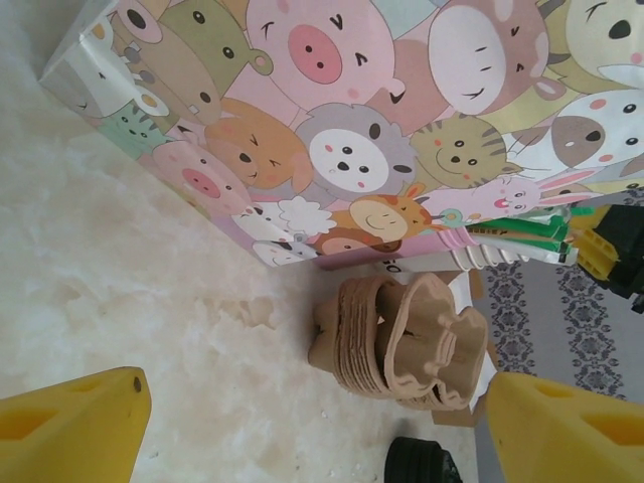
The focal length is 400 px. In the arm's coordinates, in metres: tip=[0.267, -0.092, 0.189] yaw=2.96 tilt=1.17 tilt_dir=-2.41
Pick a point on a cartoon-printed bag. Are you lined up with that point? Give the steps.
Cartoon-printed bag: pixel (340, 133)
Where the gripper would land if it went straight down: (17, 388)
Gap right in the picture ≈ 0.059 m
Gap up in the picture ≈ 0.121 m
Picture right, in the arm's axes = (cos(yaw), sin(yaw)) = (cos(2.96), sin(2.96)) = (-0.984, 0.181)
Picture up, in the arm's axes = (-sin(yaw), cos(yaw)) = (-0.181, -0.984)
Move = gap right × picture right + gap up × picture up = 0.059 × (-0.984, 0.181) + 0.121 × (-0.181, -0.984) = (-0.080, -0.108) m
Target = tip + move = (0.267, -0.092) + (-0.080, -0.108) = (0.187, -0.200) m
Distance to move = √((-0.080)² + (-0.108)²) = 0.134 m
Lined up (within 0.02 m)? 0.134 ≥ 0.02, so no
